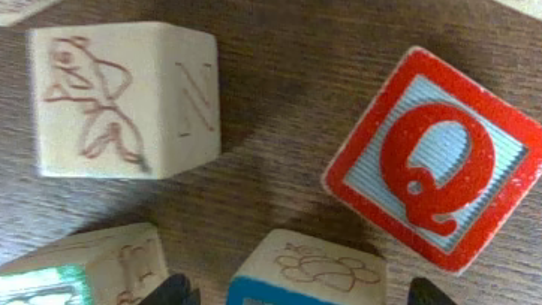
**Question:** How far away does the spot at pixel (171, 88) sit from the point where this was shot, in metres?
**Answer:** 0.099 metres or so.

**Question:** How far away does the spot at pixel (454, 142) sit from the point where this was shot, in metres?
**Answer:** 0.081 metres or so.

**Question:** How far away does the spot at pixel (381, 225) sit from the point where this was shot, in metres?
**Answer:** 0.086 metres or so.

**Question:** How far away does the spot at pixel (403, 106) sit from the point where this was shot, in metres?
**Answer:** 0.082 metres or so.

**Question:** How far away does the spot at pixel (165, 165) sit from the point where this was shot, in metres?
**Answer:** 0.097 metres or so.

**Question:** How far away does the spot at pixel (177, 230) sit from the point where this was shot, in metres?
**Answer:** 0.132 metres or so.

